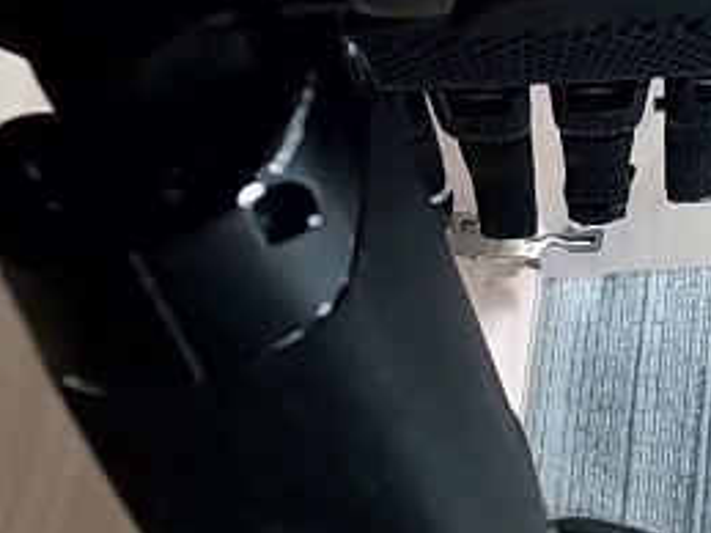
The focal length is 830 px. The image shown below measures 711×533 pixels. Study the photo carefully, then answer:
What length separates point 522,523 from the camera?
0.084m

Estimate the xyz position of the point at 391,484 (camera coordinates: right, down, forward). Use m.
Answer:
(0.003, 0.019, 0.071)

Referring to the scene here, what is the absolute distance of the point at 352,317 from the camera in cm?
6.5

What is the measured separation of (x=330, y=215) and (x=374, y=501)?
0.025 meters

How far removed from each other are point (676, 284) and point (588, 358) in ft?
0.276

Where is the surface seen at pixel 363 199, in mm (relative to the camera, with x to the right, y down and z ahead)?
(1, -5, 65)

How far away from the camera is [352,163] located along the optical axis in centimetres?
6.5

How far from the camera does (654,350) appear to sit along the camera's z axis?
22.49 inches

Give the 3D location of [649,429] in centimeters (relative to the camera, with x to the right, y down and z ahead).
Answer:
(20.9, 11.7, 56.3)

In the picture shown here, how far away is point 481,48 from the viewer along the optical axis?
0.226ft

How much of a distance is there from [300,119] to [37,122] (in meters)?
0.019

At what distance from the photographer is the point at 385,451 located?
0.069 m

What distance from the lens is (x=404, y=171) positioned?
7.1 cm

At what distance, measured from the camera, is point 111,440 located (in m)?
0.067

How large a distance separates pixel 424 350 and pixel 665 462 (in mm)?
546

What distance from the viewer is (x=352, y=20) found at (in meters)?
0.066
